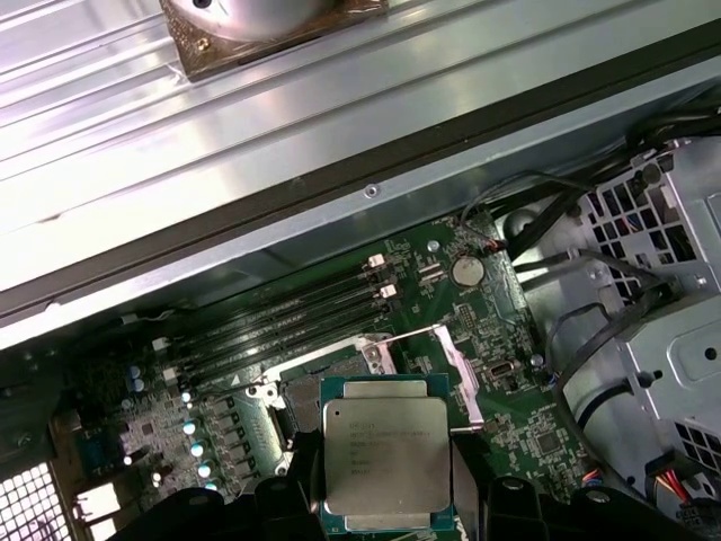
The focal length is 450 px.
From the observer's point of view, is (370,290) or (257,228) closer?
(257,228)

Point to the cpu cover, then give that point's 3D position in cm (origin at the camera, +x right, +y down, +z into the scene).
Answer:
(466,379), at (7.0, 6.7, 29.1)

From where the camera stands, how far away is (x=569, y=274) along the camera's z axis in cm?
30.9

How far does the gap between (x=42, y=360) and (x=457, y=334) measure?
0.244m

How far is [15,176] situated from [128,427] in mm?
198

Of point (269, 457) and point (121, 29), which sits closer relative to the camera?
point (269, 457)

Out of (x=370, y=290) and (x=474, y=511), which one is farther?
(x=370, y=290)

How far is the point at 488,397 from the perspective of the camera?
291 millimetres

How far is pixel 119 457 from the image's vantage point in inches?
11.43

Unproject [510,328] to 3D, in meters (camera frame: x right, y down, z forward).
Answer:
(0.099, 0.034, 0.294)

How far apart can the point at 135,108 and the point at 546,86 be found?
28.6 centimetres

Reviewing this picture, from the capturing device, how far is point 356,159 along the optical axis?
15.3cm

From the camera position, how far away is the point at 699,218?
8.54 inches

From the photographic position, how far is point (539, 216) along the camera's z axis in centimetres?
30.8

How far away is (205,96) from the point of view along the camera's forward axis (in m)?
0.319

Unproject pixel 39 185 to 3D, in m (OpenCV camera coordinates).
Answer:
(-0.230, -0.066, 0.316)

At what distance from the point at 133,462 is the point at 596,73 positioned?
13.01 inches

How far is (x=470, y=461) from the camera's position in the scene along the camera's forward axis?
12.8 cm
